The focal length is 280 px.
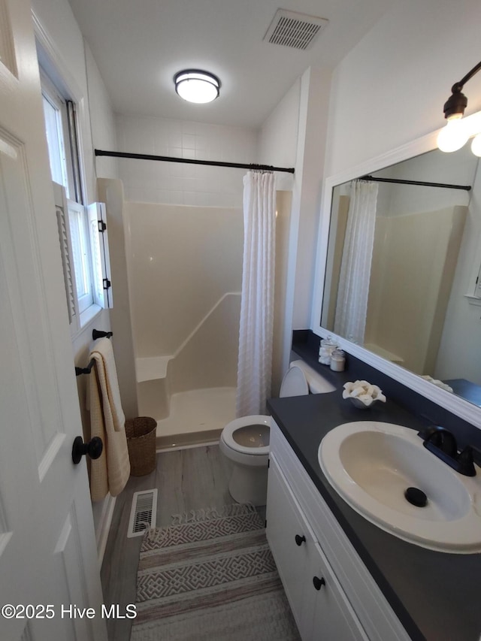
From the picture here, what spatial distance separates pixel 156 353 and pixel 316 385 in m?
1.69

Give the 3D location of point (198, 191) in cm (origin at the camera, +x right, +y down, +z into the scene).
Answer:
(-39, -122, 265)

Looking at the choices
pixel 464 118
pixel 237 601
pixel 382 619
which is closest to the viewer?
pixel 382 619

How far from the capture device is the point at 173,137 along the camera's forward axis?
2.47 meters

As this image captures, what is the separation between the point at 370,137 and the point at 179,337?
210cm

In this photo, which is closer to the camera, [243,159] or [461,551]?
[461,551]

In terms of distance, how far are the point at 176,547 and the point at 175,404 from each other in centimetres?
122

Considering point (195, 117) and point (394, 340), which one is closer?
point (394, 340)

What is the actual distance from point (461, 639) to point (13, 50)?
4.09ft

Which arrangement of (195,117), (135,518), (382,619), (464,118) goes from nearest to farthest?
(382,619) < (464,118) < (135,518) < (195,117)

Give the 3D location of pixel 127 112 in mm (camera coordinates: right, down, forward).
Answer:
(-929, -1710, 2316)

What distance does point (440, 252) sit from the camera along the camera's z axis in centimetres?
106

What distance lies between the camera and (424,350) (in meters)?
1.13

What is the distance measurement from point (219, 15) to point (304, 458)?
189cm

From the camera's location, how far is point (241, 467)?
156 centimetres

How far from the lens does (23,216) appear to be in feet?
1.69

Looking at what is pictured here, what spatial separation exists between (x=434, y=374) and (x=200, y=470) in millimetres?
1507

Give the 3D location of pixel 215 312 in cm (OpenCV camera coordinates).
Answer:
(-24, -7, 270)

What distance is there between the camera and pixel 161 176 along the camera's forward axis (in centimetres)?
255

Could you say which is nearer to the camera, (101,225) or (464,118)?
(464,118)

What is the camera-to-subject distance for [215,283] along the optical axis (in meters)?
2.71

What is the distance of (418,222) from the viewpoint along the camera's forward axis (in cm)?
114

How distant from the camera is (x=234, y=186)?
8.90 feet
